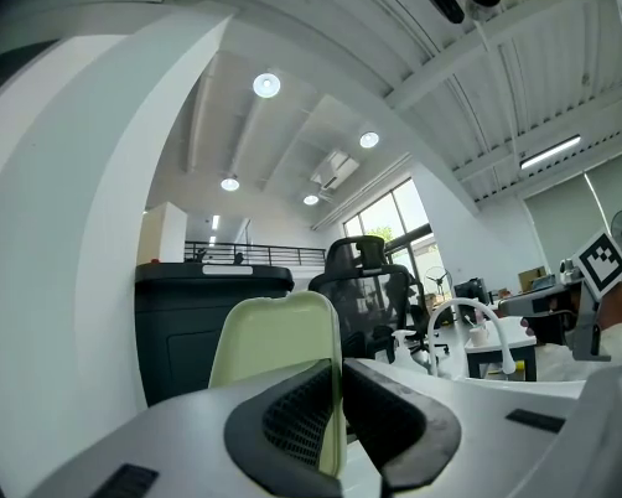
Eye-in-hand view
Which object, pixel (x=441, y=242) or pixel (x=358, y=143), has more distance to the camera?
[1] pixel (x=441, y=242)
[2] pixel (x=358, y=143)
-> 2
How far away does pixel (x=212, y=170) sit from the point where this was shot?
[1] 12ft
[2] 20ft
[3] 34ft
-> 2
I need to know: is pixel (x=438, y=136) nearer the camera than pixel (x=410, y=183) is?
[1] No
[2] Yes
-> 2
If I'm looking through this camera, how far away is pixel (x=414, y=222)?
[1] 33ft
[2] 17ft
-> 2
